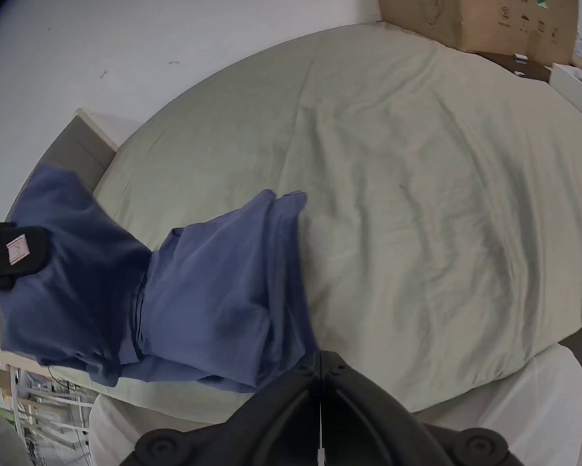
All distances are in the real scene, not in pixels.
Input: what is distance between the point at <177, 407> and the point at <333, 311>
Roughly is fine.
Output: 191 mm
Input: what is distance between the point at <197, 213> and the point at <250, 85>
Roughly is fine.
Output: 416 mm
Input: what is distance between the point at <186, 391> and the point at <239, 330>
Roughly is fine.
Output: 93 mm
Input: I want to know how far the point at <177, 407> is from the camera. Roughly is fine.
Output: 169 mm
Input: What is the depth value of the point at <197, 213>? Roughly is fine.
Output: 299 mm
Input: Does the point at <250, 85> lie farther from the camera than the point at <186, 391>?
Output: Yep
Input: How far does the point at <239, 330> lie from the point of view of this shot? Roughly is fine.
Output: 181 mm
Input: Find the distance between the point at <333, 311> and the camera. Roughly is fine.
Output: 165 mm
